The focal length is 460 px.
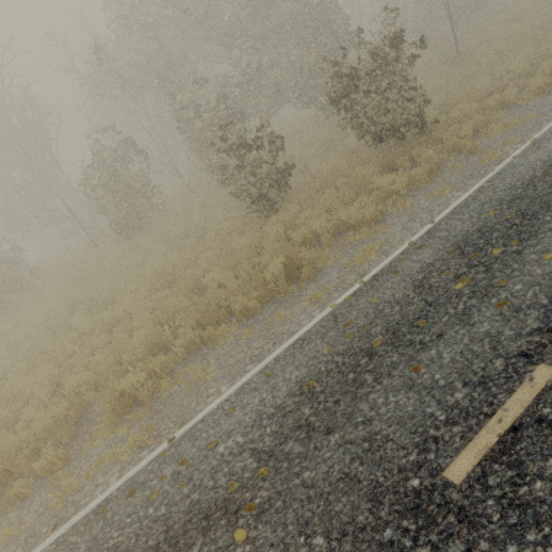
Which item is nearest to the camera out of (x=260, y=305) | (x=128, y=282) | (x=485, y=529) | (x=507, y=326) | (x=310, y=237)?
(x=485, y=529)

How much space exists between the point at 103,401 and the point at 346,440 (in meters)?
4.77

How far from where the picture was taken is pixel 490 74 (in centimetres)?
1607

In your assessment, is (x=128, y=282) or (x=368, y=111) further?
(x=128, y=282)

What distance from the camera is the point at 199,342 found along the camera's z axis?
8.99 metres

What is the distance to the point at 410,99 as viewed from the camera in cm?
1277

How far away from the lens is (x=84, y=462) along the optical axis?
24.7 ft

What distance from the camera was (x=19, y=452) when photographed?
8.47 meters

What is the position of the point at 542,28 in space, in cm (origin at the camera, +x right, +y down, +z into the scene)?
(1064, -991, 1835)

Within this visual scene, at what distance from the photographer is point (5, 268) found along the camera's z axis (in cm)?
2101

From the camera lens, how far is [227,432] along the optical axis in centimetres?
608

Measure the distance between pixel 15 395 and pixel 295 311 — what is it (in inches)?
281

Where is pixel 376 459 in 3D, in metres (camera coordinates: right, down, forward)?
(0.97, 1.75, 4.51)

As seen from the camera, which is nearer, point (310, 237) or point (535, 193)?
point (535, 193)

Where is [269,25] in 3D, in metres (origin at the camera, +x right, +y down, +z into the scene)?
(-0.28, -10.68, 19.46)

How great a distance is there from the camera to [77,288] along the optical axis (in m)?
17.9

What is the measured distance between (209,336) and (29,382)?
17.7ft

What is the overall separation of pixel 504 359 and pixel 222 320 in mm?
5906

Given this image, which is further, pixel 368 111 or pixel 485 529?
pixel 368 111

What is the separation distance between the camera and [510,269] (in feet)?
19.8

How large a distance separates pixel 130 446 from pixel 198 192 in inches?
736

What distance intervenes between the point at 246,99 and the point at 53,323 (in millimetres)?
13655

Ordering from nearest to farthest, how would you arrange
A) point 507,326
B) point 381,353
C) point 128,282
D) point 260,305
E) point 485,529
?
point 485,529, point 507,326, point 381,353, point 260,305, point 128,282
